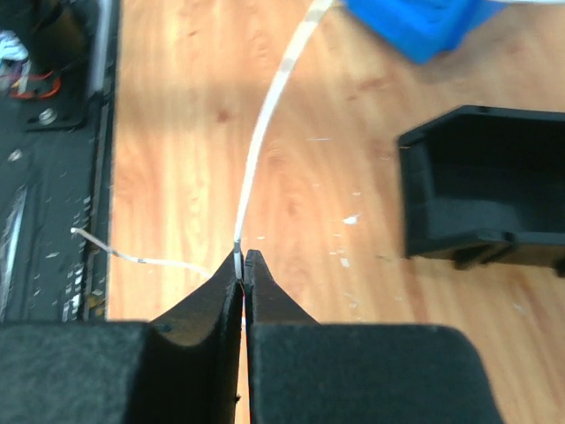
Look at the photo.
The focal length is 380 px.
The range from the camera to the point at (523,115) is 32.1 centimetres.
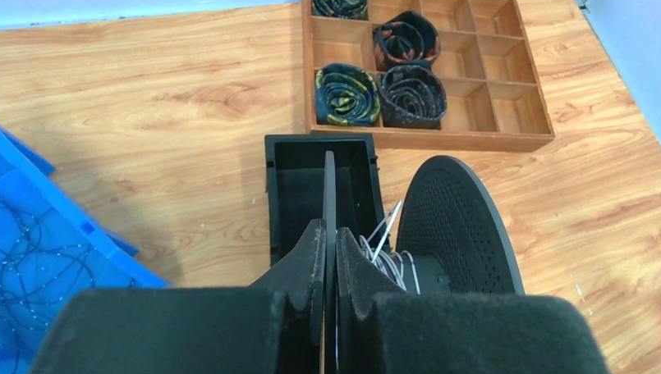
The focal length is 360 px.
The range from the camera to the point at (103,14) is 48.0 centimetres.
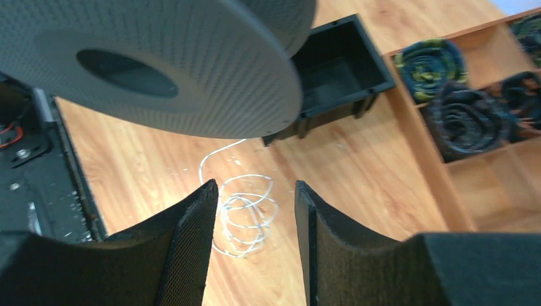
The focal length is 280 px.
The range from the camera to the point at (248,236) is 37.4 centimetres.
